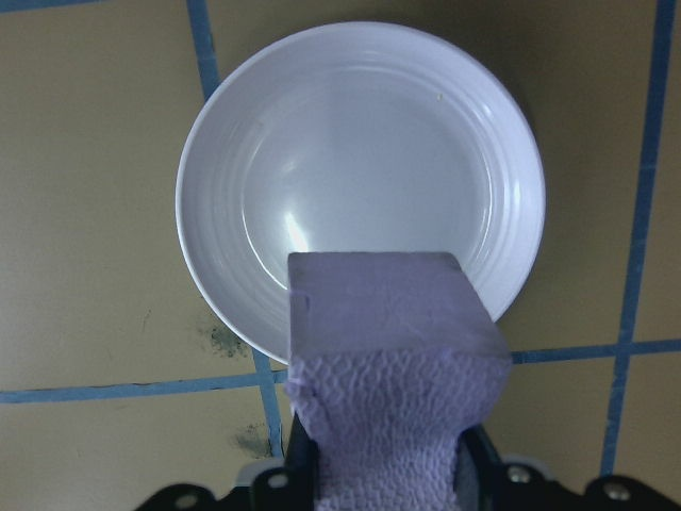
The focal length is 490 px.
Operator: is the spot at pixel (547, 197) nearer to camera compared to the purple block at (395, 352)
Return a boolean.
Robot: False
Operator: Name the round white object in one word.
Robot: Plate
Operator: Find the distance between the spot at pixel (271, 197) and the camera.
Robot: About 28.1 cm
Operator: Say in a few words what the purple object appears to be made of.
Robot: Soft foam or sponge
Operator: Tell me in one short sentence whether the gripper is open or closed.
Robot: The gripper is closed around a purple block.
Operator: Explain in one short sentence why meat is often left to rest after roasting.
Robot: Resting helps the meat keep its juices when it is cut.
